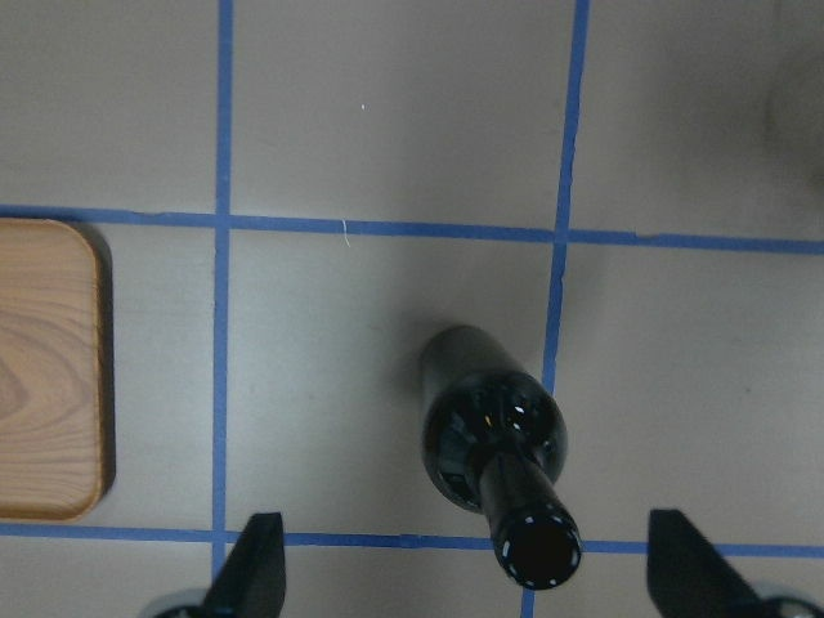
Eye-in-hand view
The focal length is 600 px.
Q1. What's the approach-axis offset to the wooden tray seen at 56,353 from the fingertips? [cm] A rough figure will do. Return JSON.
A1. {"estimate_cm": 27}

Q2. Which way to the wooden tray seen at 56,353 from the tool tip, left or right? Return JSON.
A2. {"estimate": "left"}

